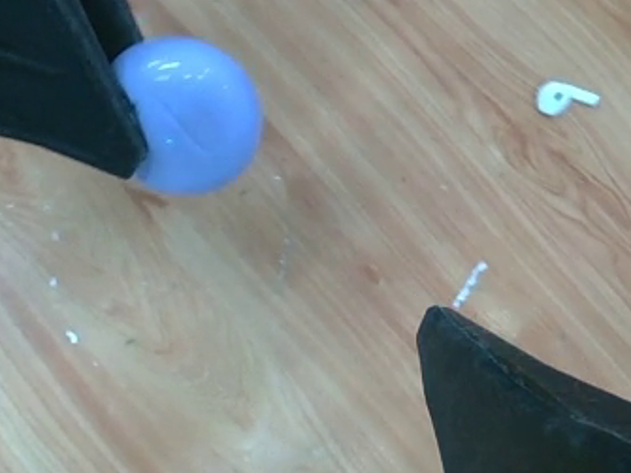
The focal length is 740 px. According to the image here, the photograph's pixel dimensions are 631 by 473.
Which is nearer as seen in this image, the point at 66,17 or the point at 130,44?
the point at 66,17

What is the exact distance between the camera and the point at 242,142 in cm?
20.9

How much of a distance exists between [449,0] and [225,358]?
21.3 centimetres

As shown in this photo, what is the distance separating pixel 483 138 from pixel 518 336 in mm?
97

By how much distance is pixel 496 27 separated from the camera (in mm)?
384

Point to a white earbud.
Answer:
(567, 97)

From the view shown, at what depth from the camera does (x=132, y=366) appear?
321 millimetres

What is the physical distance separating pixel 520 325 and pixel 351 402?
0.296 ft

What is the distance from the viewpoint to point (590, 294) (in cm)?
37.0

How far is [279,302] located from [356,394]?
5.5cm

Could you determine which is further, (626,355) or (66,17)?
(626,355)

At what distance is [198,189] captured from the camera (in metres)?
0.219

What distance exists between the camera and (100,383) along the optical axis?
0.317 metres

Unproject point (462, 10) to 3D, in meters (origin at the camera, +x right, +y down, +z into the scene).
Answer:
(0.074, -0.115, 0.382)

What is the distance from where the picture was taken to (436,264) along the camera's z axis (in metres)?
0.357

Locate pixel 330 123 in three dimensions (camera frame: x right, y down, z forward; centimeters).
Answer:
(0.6, -5.5, 35.8)

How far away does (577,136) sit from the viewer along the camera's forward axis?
1.256 feet

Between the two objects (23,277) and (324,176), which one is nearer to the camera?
(23,277)
